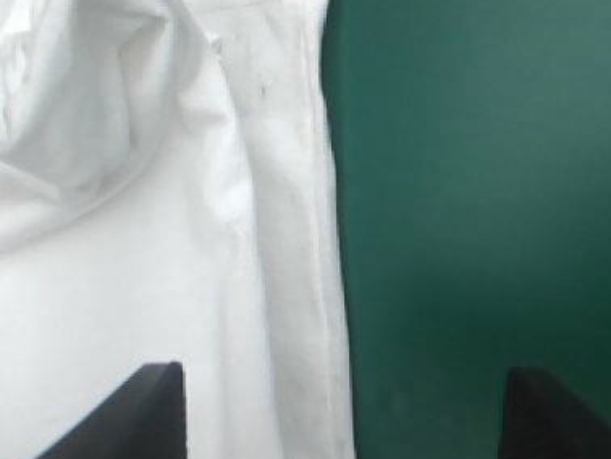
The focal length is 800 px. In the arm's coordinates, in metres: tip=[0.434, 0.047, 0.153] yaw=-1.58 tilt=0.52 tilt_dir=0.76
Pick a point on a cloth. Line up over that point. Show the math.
Cloth: at (176, 189)
Spot straight below the gripper: (454, 350)
Gap right in the image ~ -0.074 m
Gap up in the image ~ 0.037 m
Image right, in the arm's axes = (cos(yaw), sin(yaw)) = (cos(-1.58), sin(-1.58)) = (-0.009, -1.000)
Image up, in the arm's axes = (-sin(yaw), cos(yaw)) = (1.000, -0.009)
Move = gap right * image right + gap up * image up = -0.074 * (-0.009, -1.000) + 0.037 * (1.000, -0.009) = (0.038, 0.074) m
New position = tip + move = (0.434, 0.047) + (0.038, 0.074) = (0.472, 0.121) m
Distance to move = sqrt(0.038**2 + 0.074**2) = 0.083 m
Lined up before the move (within 0.02 m)? 0.083 >= 0.02, so no
